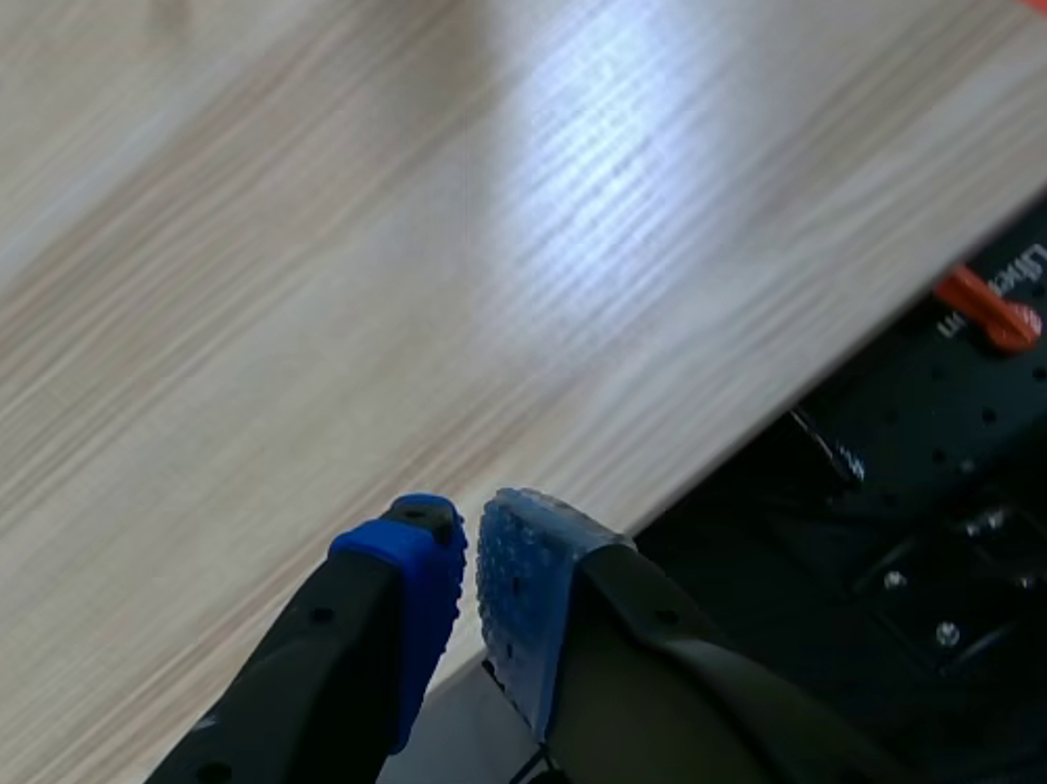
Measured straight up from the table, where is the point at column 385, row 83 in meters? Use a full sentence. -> The point at column 385, row 83 is 0.000 m above the table.
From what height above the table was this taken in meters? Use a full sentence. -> The lens's height over the table is 0.214 m.
